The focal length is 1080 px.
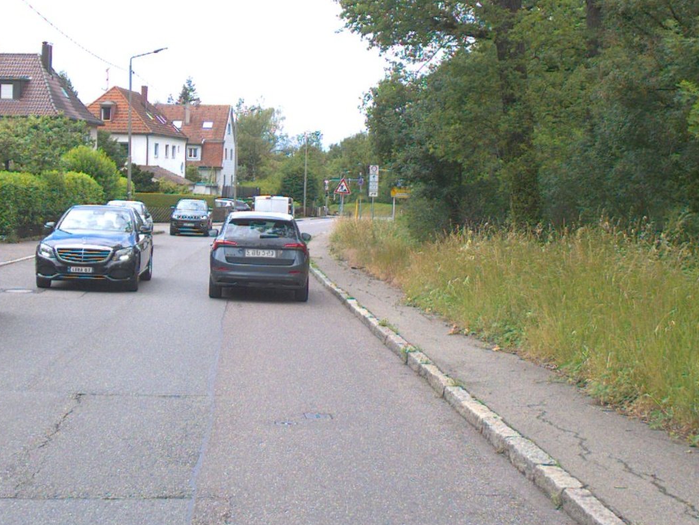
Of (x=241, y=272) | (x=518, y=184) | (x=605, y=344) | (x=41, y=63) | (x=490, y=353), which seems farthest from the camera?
(x=41, y=63)

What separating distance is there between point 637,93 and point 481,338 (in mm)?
7274

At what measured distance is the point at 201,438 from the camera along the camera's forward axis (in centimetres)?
727

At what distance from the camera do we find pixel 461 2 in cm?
3049

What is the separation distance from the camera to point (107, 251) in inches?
730

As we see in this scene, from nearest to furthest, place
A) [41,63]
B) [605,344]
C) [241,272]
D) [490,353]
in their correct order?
1. [605,344]
2. [490,353]
3. [241,272]
4. [41,63]

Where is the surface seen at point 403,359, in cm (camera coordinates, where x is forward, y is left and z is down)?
(1179, -57, 99)

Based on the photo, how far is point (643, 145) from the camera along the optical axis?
66.6ft

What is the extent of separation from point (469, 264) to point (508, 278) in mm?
1762

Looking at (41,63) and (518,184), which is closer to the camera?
(518,184)

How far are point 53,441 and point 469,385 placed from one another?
152 inches

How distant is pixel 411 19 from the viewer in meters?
27.9

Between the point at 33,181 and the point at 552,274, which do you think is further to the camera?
the point at 33,181

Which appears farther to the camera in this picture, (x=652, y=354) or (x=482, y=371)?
(x=482, y=371)

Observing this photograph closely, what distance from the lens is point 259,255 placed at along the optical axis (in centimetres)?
1750

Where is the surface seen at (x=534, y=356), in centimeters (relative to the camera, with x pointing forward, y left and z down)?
(1152, -193, 93)

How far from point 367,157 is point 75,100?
26609 mm

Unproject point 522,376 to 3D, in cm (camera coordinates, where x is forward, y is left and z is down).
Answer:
(1017, -159, 100)

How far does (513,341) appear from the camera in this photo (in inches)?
487

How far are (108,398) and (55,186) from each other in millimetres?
29477

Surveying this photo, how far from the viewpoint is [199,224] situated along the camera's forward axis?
49.4 metres

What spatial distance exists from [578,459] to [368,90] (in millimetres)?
54503

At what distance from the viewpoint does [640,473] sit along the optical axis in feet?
21.2
